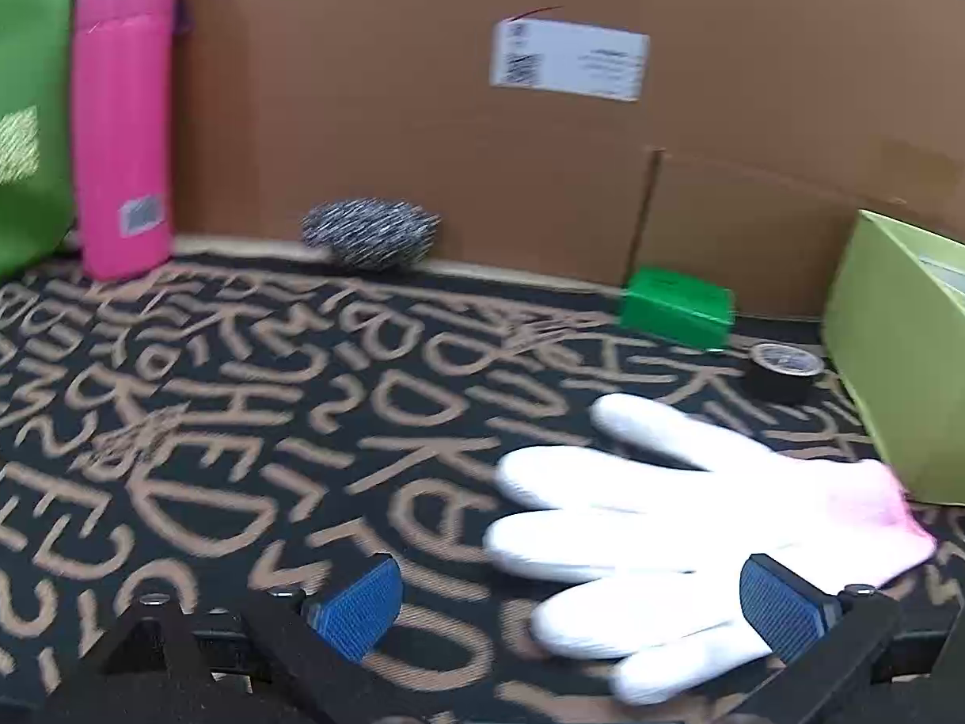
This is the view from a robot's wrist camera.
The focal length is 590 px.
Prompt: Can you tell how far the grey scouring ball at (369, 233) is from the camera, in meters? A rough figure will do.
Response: 0.31

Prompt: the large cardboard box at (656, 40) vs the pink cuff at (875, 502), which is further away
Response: large cardboard box

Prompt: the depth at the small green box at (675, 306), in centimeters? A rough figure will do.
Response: 31

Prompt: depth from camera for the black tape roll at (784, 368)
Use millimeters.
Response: 286

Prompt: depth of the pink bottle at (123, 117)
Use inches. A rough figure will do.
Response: 9

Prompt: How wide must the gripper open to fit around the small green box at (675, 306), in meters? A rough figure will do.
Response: 0.06

